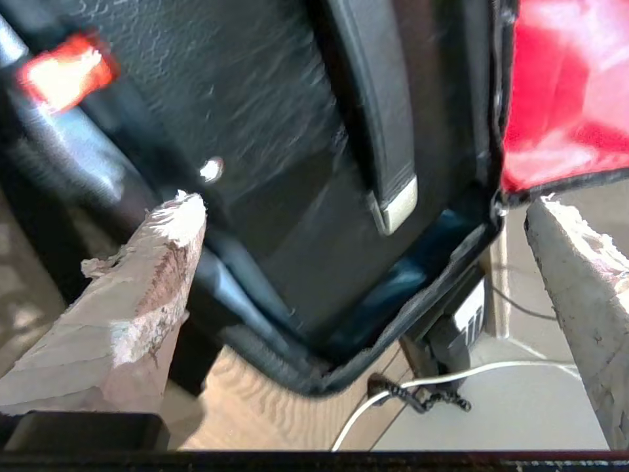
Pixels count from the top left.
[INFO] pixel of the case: x=265, y=130
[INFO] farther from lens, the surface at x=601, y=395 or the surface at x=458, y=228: The surface at x=458, y=228.
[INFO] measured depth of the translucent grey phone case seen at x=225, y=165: Not found.
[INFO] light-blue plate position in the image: No light-blue plate in this image.
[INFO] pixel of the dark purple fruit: Not in frame.
